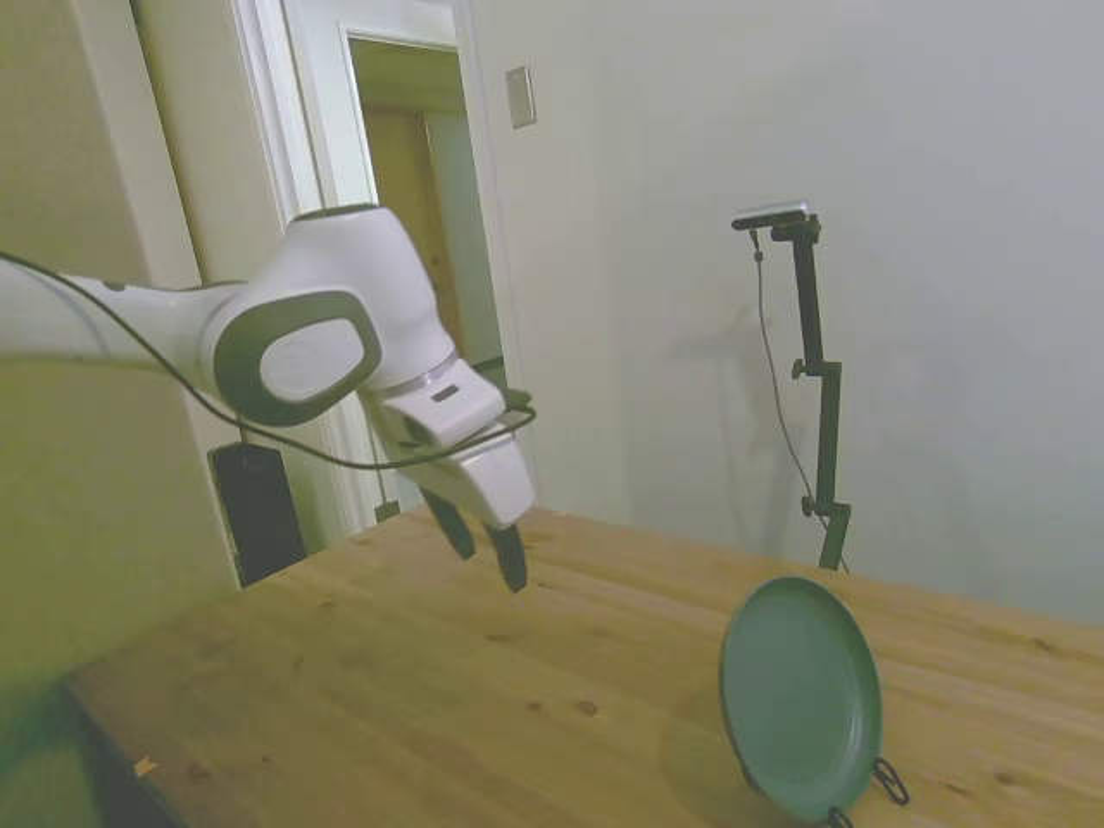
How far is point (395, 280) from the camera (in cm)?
50.1
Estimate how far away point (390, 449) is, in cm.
65.7
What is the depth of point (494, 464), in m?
0.520
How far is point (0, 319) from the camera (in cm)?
41.0
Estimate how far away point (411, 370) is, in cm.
52.5
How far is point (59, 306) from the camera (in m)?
0.460
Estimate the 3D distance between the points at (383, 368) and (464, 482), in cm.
11.2
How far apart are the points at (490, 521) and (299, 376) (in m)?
0.201
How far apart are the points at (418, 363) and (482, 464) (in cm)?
9.4
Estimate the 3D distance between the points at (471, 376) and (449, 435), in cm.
6.7
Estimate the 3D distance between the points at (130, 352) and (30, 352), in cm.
6.1
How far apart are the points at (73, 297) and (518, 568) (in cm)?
40.0
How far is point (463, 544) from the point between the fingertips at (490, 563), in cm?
4.1
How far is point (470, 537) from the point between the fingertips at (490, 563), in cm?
4.2
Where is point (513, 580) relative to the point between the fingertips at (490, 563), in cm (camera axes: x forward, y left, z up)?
-4.2, -2.4, -0.6
